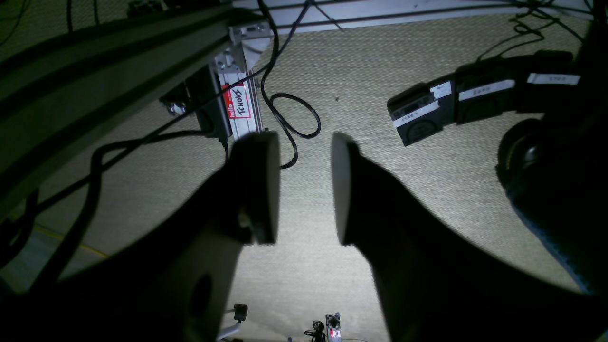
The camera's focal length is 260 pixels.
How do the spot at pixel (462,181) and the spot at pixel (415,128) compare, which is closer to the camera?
The spot at pixel (415,128).

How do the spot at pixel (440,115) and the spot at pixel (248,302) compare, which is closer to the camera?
The spot at pixel (440,115).

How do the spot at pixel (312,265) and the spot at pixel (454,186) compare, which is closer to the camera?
The spot at pixel (454,186).

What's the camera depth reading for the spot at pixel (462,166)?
Approximately 0.745 metres.

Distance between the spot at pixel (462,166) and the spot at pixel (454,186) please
Approximately 0.073 metres.

